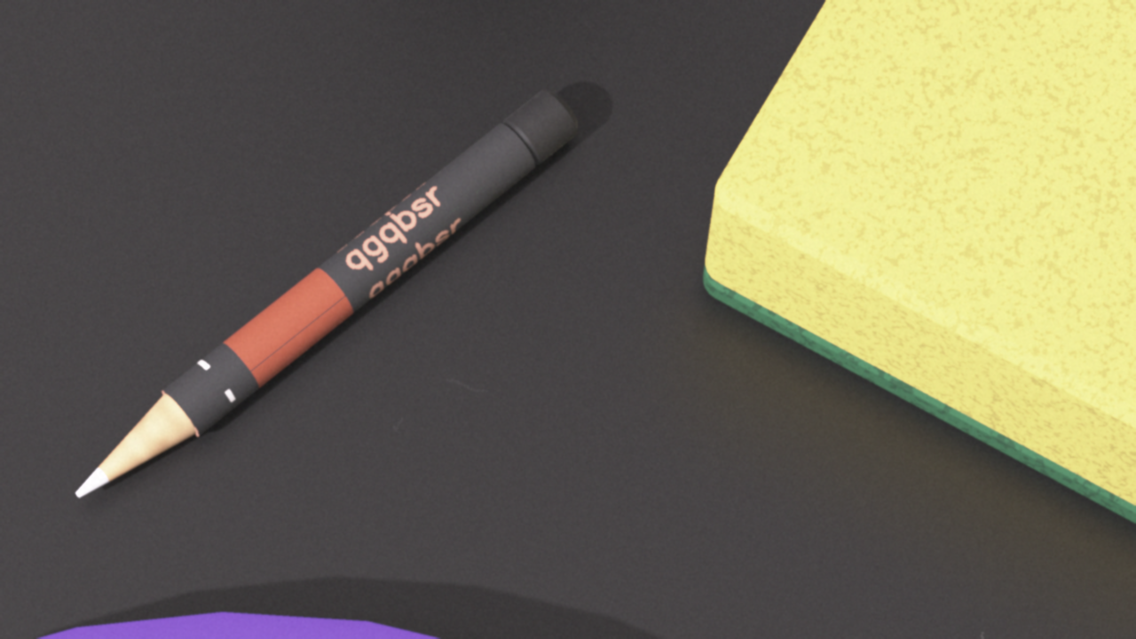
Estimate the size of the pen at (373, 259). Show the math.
Physical span ≈ 9.5 cm
Edge pixels: (77, 495), (568, 106)
Apparent span = √((568 - 77)² + (495 - 106)²) = 626 px
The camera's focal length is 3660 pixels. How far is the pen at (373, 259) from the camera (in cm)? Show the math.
Depth = focal length · physical span / apparent span = 3660 · 9.5 / 626 = 55.5 cm
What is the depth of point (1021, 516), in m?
0.544
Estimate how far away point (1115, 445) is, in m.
0.521
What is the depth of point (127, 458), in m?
0.538
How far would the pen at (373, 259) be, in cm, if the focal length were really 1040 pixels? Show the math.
Depth = focal length · physical span / apparent span = 1040 · 9.5 / 626 = 15.8 cm
